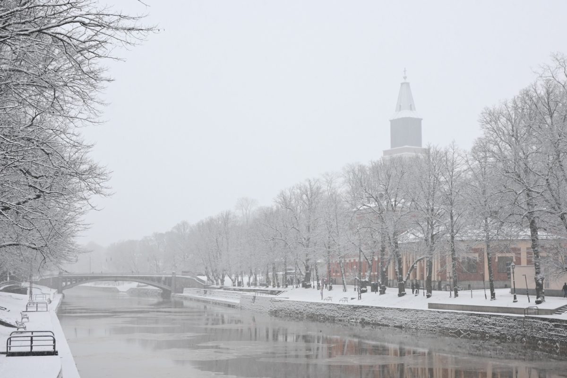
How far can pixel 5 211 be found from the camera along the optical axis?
18984 mm

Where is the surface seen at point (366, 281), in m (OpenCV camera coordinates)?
(8.60, 9.63, 64.31)

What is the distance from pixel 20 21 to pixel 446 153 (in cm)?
4345

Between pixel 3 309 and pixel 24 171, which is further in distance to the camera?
pixel 3 309

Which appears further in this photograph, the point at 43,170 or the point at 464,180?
the point at 464,180

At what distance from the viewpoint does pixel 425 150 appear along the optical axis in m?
54.5

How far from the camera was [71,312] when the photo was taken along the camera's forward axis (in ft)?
239

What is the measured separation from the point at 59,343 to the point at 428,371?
19.0 meters

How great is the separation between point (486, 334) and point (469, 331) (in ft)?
5.22

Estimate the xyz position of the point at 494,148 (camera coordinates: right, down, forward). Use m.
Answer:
(14.73, -2.85, 43.28)

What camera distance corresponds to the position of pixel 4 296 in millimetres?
57750

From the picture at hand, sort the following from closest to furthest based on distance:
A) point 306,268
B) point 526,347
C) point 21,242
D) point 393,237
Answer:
1. point 21,242
2. point 526,347
3. point 393,237
4. point 306,268

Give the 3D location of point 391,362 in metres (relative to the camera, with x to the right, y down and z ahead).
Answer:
(5.78, 9.26, 33.06)

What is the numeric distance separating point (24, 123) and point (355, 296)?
150 feet

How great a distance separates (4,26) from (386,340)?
34219mm

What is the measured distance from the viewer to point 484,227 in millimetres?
43594

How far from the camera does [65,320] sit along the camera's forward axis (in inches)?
2391

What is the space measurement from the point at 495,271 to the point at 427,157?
14818 mm

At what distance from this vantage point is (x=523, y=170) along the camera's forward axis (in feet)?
127

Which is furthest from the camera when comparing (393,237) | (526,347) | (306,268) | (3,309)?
(306,268)

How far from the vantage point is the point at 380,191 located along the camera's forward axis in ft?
191

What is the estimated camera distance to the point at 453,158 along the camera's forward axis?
5088 centimetres

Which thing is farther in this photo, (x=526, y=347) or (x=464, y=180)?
(x=464, y=180)
